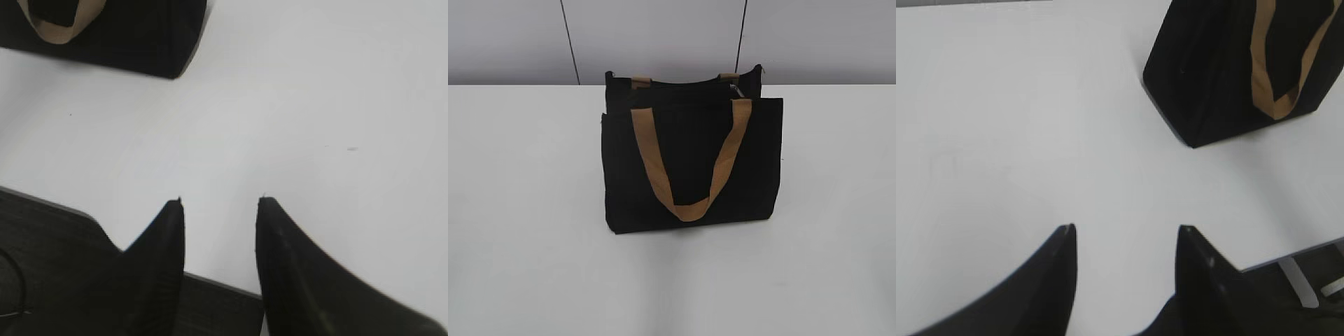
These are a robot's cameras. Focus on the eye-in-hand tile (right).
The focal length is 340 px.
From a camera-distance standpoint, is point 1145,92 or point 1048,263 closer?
point 1048,263

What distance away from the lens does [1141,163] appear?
1.403ft

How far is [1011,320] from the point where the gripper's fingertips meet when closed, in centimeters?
5.9

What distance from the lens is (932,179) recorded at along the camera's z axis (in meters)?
0.38

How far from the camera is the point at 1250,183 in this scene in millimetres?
435

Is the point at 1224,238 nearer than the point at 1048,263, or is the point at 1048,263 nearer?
the point at 1048,263

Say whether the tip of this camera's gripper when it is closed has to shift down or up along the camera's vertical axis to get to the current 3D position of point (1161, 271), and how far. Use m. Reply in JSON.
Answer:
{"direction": "down", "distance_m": 0.085}

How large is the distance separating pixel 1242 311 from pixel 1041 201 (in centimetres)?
32.4

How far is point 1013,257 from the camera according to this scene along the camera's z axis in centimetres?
33.9

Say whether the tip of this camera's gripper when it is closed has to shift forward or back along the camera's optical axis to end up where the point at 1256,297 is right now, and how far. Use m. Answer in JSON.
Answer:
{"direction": "back", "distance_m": 0.043}

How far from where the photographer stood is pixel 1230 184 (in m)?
0.43

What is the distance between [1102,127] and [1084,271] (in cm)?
19.0

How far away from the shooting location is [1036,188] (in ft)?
1.26

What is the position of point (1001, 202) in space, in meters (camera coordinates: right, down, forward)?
(-0.128, 0.047, 0.368)

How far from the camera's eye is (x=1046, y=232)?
1.164 ft

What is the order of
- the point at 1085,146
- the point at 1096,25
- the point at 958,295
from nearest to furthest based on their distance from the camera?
1. the point at 958,295
2. the point at 1085,146
3. the point at 1096,25

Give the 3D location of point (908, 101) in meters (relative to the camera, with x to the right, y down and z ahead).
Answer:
(-0.271, -0.073, 0.441)

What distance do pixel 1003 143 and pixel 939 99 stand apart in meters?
0.11

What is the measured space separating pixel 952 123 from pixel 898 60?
14.6 centimetres

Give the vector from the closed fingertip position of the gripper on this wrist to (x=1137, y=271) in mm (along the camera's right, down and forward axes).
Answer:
(14, 83, 231)

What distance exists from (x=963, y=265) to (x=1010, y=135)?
162 mm

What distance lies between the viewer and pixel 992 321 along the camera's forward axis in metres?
0.07

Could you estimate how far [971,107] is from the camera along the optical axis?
44.5 cm

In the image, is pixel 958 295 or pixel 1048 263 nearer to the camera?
pixel 1048 263

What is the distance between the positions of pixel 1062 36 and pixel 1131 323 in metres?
0.44

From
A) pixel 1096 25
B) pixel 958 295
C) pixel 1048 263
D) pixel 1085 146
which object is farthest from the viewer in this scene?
pixel 1096 25

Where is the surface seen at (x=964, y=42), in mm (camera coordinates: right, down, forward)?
(-237, -174, 523)
